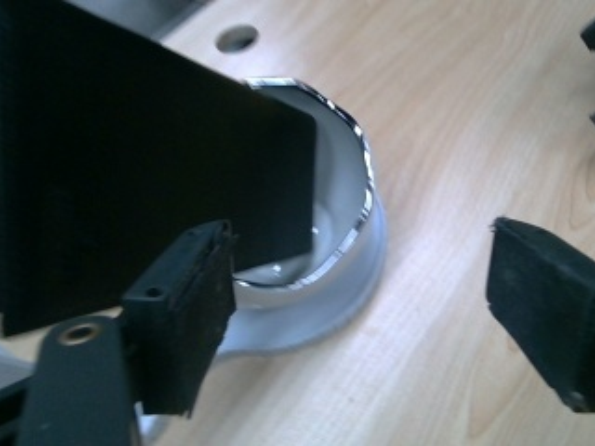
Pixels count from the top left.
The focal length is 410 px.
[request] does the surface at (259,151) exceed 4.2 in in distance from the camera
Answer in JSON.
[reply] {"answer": true}
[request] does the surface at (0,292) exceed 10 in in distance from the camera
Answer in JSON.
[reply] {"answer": false}
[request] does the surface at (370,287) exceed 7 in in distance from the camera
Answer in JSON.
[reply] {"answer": true}
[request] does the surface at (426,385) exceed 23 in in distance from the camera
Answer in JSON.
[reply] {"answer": false}
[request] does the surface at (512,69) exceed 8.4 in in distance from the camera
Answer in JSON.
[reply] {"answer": true}
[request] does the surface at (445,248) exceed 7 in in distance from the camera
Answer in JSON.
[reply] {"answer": true}
